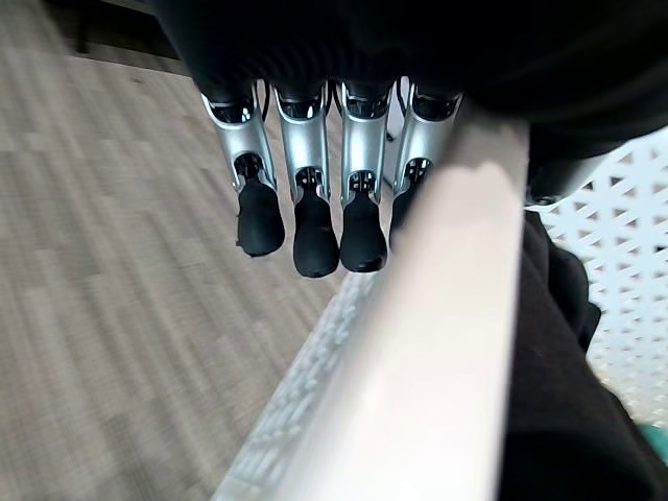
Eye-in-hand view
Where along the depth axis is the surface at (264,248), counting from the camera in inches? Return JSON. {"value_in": 4.2}
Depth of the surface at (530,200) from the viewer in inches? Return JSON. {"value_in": 3.7}
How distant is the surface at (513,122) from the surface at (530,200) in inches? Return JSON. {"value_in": 1.3}
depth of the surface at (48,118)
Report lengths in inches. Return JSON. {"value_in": 38.0}
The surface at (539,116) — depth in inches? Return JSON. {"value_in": 2.5}
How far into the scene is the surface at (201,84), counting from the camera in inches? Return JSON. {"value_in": 2.9}
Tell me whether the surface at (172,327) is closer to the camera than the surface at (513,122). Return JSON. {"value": false}
